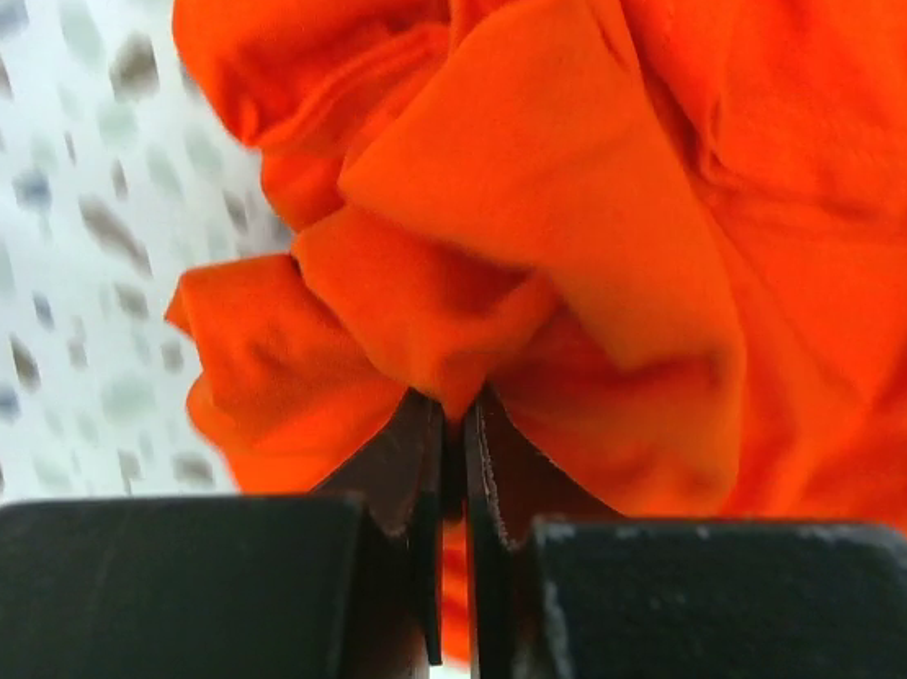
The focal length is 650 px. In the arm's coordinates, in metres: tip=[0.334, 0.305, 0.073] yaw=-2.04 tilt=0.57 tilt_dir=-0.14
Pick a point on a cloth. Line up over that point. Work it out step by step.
Cloth: at (623, 170)
Where the gripper would land: (497, 300)
Gap right in the picture: about 0.035 m
Gap up in the picture: about 0.051 m
Picture right, in the arm's axes = (cos(yaw), sin(yaw)) = (cos(-2.04), sin(-2.04)) = (-0.452, -0.892)
Picture up, in the arm's axes = (-sin(yaw), cos(yaw)) = (0.892, -0.452)
Move = gap right * picture right + gap up * picture up = 0.035 * (-0.452, -0.892) + 0.051 * (0.892, -0.452) = (0.030, -0.054) m
Target = tip + move = (0.334, 0.305) + (0.030, -0.054) = (0.364, 0.251) m
Length of the move = sqrt(0.030^2 + (-0.054)^2) = 0.062 m
Lined up already (within 0.02 m)? 0.062 >= 0.02, so no
